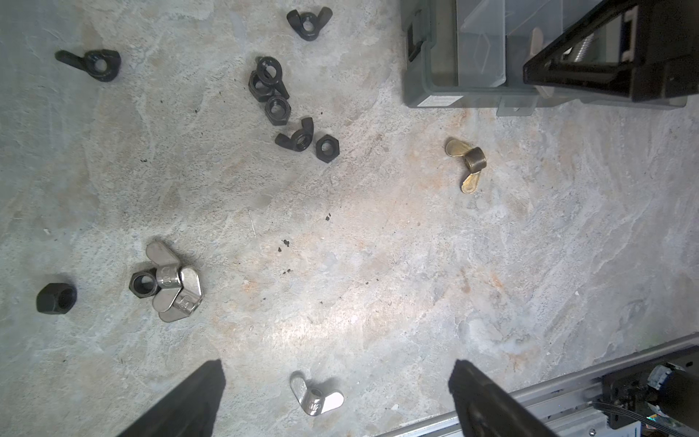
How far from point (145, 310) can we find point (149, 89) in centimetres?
17.2

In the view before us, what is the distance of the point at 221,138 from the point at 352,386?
26.5 cm

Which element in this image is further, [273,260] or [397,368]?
[397,368]

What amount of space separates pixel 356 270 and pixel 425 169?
0.125 metres

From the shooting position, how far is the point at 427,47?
20.5 centimetres

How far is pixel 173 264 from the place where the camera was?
8.01 inches

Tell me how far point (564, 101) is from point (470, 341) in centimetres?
28.3

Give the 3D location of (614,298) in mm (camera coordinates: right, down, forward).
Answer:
(396, 90, 350)

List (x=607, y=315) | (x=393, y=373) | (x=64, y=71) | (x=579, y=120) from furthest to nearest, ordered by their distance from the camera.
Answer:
(x=607, y=315), (x=579, y=120), (x=393, y=373), (x=64, y=71)

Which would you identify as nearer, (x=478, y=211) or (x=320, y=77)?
(x=320, y=77)

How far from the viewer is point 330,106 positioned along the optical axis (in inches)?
9.21

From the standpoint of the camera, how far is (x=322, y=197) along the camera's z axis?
0.784 feet

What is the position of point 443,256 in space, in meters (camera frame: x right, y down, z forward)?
(0.118, 0.027, 0.276)

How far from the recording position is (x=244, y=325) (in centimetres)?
23.1

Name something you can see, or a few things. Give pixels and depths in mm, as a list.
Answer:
- lone silver wing nut (316,395): 251 mm
- brass wing nut (467,162): 266 mm

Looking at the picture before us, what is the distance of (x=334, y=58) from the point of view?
9.11 inches

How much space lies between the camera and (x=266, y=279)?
0.762ft

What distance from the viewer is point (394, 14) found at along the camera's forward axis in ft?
0.793
